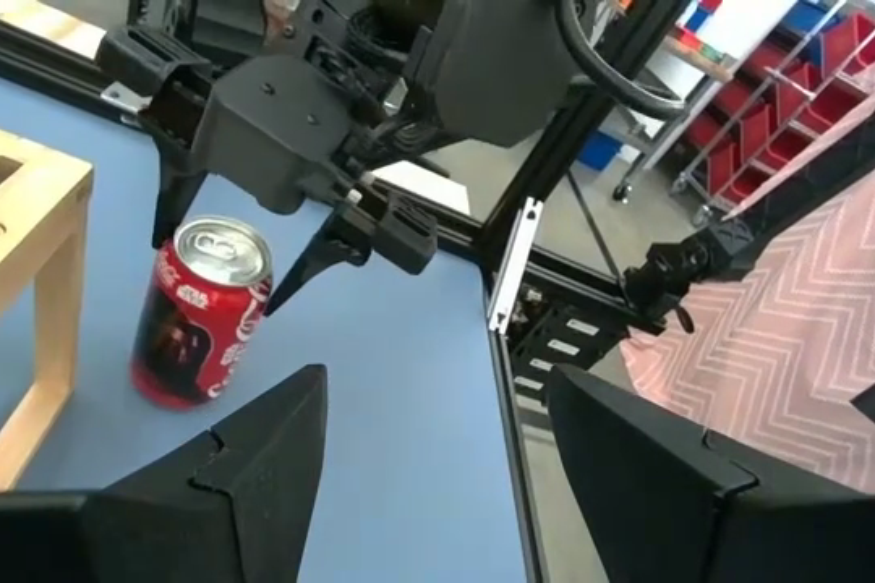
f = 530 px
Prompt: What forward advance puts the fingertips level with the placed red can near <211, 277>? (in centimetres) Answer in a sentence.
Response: Projected onto the approach axis, the distance from the fingertips to the placed red can near <211, 277> comes to 16.7 centimetres.

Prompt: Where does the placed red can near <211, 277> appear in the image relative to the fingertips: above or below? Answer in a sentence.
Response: In the image, the placed red can near <211, 277> is above the fingertips.

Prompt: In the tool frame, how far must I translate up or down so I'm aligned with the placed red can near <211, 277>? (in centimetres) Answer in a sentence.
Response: The TCP, moving up or down in the gripper's own frame to center on the placed red can near <211, 277>, needs to go 2.9 centimetres down.

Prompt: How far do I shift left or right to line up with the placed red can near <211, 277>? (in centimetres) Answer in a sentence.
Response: The left/right displacement of the placed red can near <211, 277> relative to the tool tip is 10.5 centimetres left.

